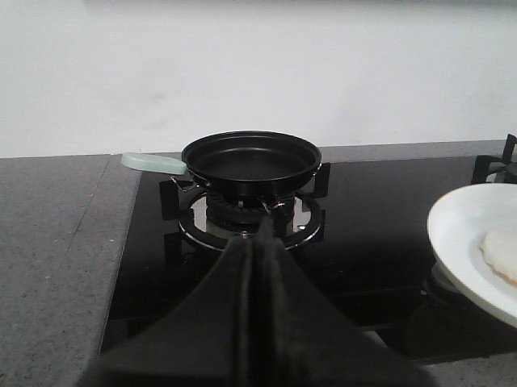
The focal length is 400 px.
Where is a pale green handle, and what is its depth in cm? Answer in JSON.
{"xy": [153, 162], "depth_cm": 37.9}
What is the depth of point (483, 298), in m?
0.29
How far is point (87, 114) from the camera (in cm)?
67.6
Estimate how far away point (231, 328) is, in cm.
7.0
